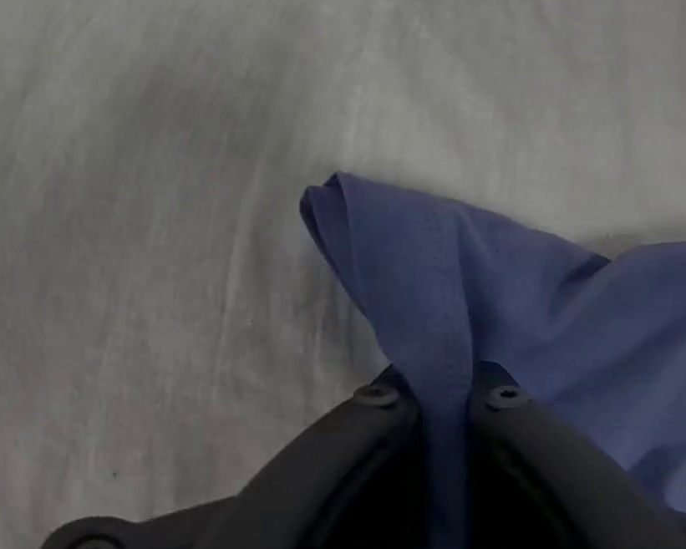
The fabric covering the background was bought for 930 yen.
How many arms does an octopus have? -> Eight
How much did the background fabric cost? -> 930 yen
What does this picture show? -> A black gripper holds a folded piece of blue cloth over a grey fabric surface.
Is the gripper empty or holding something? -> Holding something
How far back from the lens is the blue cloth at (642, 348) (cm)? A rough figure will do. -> 14 centimetres
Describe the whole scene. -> A black gripper at the bottom of the view is pinching a piece of blue cloth. The cloth is folded near its tip and spreads out to the right. Behind it is a plain, slightly wrinkled grey fabric surface.
